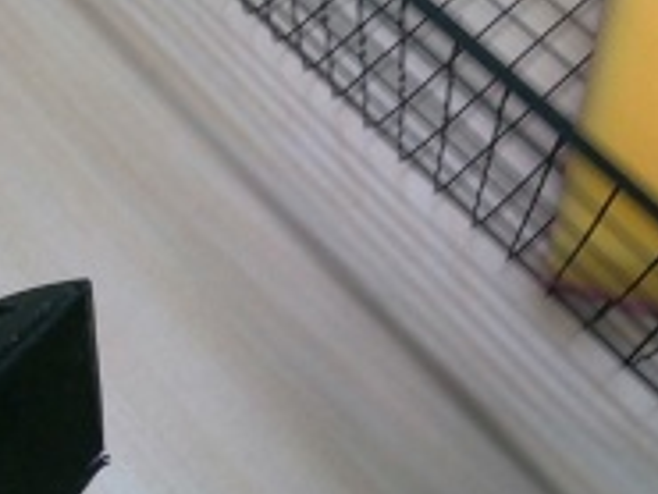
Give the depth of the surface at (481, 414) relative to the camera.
7.4 in, roughly.
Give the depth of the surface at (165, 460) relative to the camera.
7.6 in, roughly.
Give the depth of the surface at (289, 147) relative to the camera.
8.5 in, roughly.
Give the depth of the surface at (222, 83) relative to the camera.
8.8 in, roughly.
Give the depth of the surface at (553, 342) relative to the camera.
7.6 in, roughly.
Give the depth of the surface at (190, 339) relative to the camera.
7.9 in, roughly.
